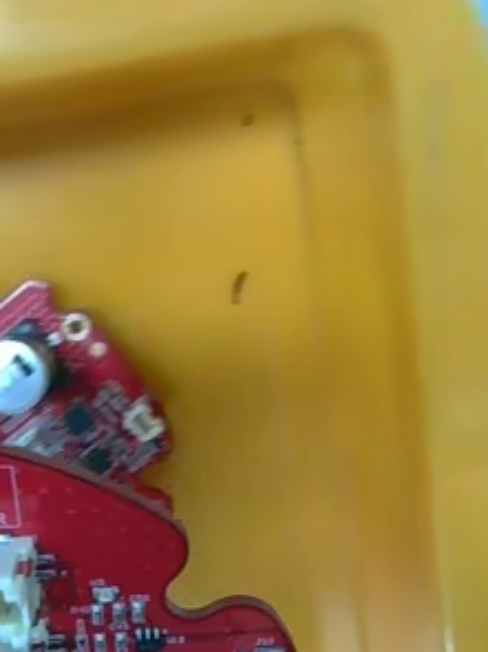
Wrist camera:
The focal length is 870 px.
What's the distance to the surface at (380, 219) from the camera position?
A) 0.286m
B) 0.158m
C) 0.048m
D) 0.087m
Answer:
B)
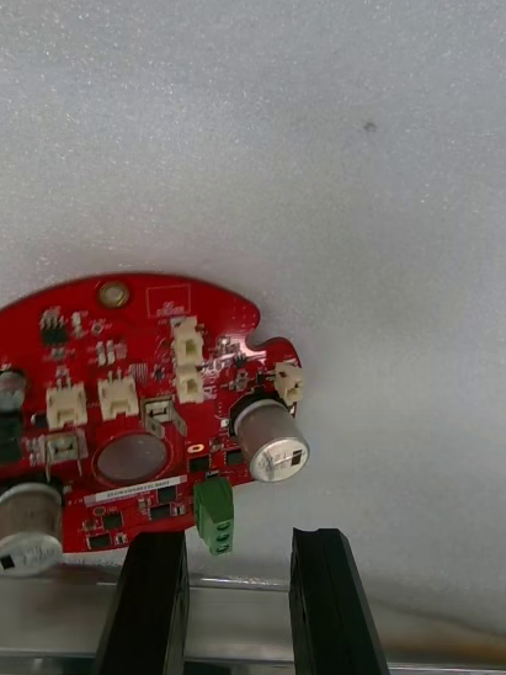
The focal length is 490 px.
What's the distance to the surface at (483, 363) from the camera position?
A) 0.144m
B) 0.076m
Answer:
A)
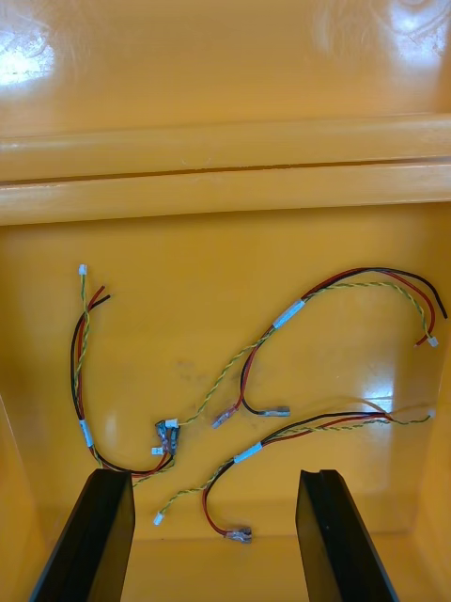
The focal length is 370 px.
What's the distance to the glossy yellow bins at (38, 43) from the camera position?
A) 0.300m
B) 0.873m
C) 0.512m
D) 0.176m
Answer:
D)
